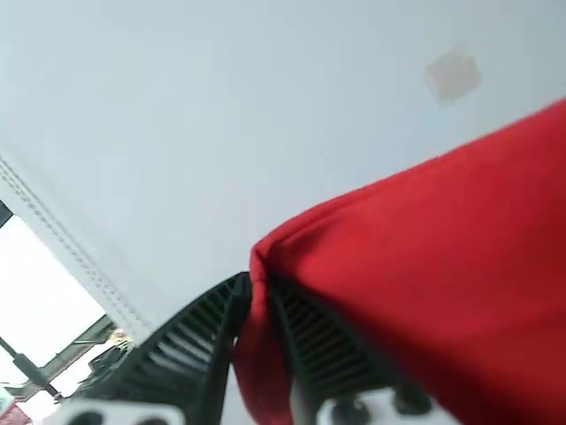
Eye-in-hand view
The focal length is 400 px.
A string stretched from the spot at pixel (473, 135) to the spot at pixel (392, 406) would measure 543 millimeters.
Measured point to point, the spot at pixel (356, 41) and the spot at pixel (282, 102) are 126 millimeters apart.
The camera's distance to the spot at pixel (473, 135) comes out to 541 millimeters.
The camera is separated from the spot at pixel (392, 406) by 74 millimeters.
